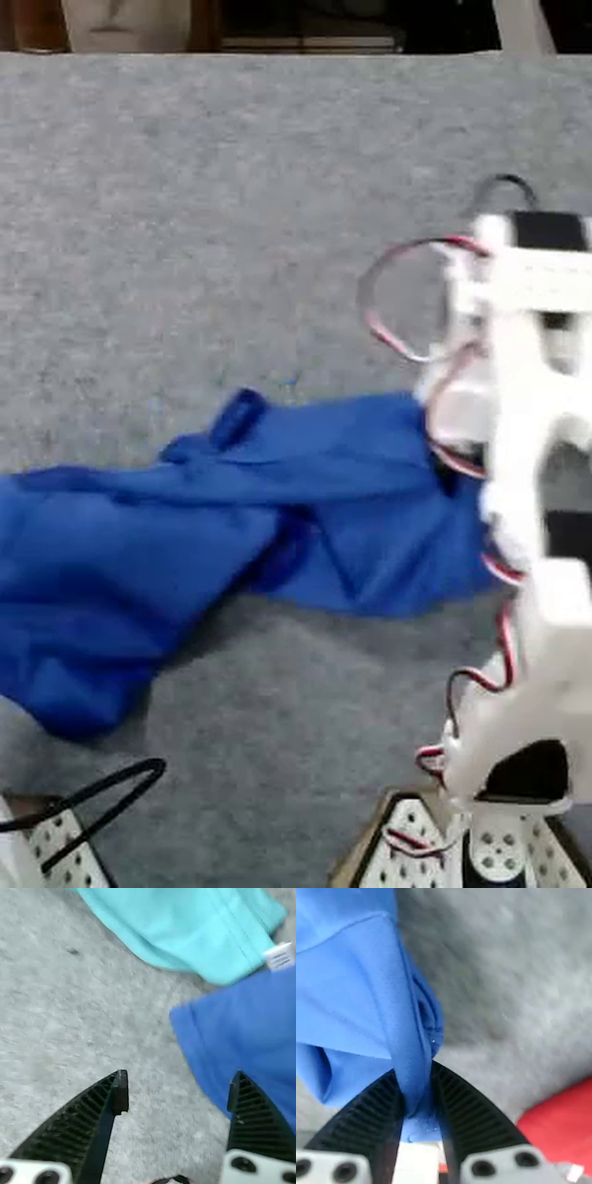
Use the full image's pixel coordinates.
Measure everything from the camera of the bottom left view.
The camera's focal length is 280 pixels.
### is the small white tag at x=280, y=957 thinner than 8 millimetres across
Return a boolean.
false

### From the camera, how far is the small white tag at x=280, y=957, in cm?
approximately 18 centimetres

